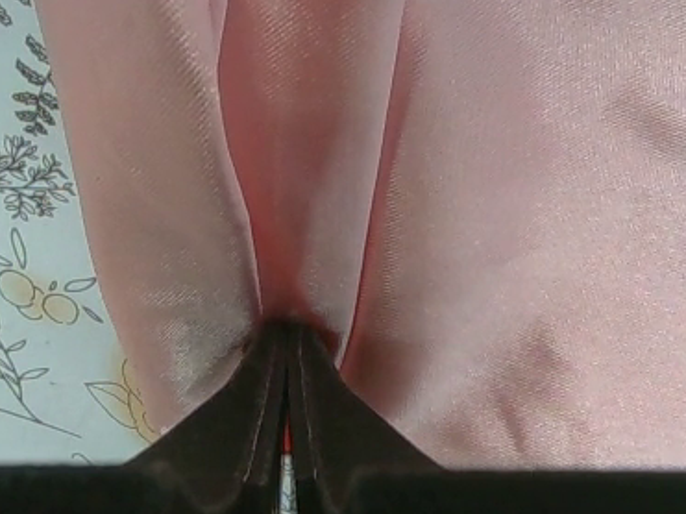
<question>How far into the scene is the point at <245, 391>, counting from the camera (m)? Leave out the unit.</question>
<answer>0.105</answer>
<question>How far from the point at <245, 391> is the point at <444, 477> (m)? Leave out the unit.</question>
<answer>0.073</answer>
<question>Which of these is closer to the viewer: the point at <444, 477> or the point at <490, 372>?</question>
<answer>point at <444, 477></answer>
